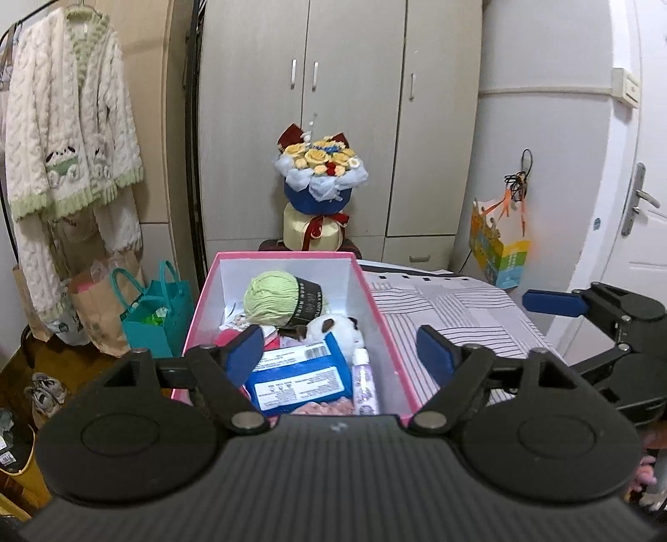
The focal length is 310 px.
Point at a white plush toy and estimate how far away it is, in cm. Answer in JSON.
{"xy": [346, 332], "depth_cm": 37.8}
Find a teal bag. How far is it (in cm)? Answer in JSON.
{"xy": [165, 339], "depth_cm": 87.7}
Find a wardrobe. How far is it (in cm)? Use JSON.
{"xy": [387, 74], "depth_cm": 98.0}
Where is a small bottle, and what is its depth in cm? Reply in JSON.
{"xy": [364, 397], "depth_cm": 29.9}
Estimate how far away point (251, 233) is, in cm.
113.9
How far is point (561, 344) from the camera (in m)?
0.803
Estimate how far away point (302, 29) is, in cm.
84.9
